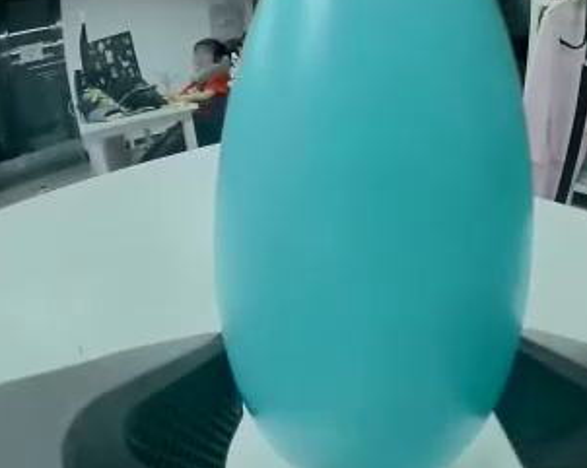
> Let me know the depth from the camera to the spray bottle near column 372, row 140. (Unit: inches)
Roughly 1.5 inches.
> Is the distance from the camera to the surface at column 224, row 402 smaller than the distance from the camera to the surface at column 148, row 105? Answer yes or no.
Yes.
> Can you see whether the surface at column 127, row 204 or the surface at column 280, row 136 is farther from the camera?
The surface at column 127, row 204.
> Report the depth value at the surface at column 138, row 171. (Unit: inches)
Roughly 20.8 inches.
